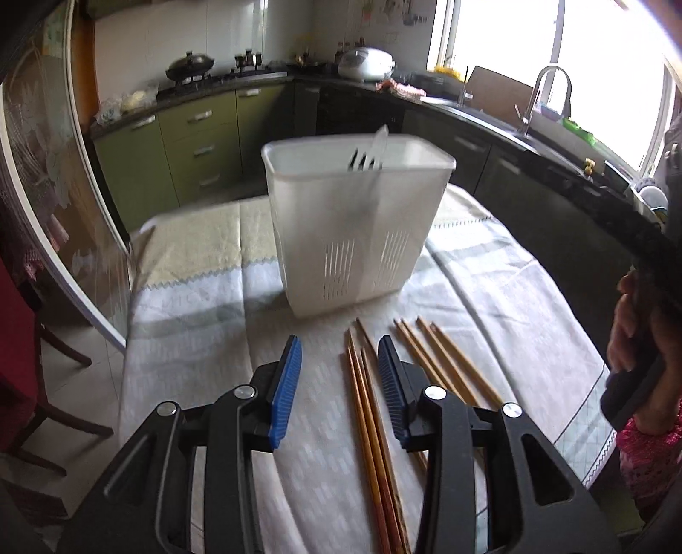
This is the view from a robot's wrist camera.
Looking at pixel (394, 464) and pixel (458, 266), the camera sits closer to pixel (394, 464).
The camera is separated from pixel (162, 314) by 244mm.
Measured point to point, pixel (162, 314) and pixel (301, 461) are 212mm apart.
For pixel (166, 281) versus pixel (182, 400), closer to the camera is pixel (182, 400).
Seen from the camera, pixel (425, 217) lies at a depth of 210mm.
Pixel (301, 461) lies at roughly 171mm from the camera.
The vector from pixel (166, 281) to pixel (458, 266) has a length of 377mm.
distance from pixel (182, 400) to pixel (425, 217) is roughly 271mm
